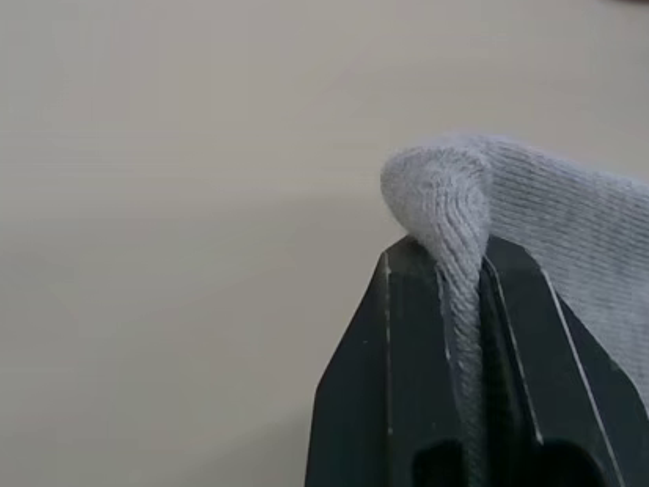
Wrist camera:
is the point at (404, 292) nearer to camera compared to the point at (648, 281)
yes

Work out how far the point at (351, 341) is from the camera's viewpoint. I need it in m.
around 0.069 m

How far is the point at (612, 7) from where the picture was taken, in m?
around 0.271 m

